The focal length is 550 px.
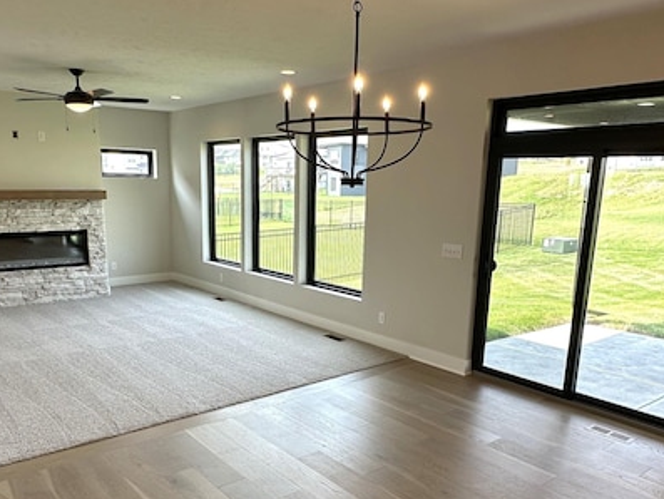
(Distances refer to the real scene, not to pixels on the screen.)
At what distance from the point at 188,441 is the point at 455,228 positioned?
110 inches

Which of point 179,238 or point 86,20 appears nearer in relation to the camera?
point 86,20

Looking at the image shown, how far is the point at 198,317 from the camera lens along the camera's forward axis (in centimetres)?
651

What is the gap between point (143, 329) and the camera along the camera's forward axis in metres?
5.94

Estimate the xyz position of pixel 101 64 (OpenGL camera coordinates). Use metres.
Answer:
(-2.10, 1.65, -5.10)

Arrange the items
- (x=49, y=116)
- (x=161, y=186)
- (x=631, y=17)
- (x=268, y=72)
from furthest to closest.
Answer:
(x=161, y=186) → (x=49, y=116) → (x=268, y=72) → (x=631, y=17)

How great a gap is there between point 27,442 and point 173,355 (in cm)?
182

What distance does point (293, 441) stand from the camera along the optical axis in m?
3.46

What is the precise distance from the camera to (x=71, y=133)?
7.26 meters

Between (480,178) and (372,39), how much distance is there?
4.57 feet

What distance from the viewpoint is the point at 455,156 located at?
481cm

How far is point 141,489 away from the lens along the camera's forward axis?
2833 mm

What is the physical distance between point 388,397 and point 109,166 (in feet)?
19.3

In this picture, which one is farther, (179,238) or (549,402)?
(179,238)

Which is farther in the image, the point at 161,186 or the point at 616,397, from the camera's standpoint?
the point at 161,186

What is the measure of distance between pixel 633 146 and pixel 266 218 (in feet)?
14.5

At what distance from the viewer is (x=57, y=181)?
23.6ft

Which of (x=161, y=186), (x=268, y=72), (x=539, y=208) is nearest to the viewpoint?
(x=539, y=208)

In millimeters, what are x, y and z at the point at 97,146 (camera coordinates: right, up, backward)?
(-3178, 1374, -7509)

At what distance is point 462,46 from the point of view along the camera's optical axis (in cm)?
451

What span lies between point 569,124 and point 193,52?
296cm

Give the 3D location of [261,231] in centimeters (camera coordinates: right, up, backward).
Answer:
(-94, 22, -736)

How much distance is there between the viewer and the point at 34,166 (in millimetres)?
7005
